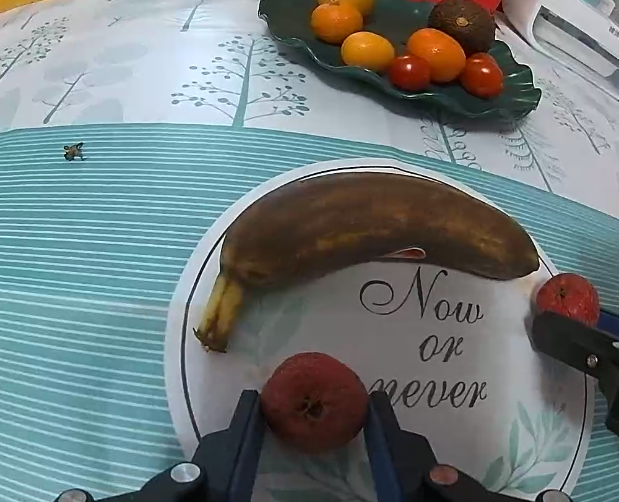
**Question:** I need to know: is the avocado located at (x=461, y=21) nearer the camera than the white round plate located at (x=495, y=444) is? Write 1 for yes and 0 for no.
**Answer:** 0

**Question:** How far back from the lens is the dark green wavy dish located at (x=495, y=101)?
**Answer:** About 0.259 meters from the camera.

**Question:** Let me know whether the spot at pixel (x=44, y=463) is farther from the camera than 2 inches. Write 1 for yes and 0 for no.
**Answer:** 1

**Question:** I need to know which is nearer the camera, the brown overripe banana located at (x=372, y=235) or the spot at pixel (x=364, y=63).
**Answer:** The brown overripe banana located at (x=372, y=235) is closest.

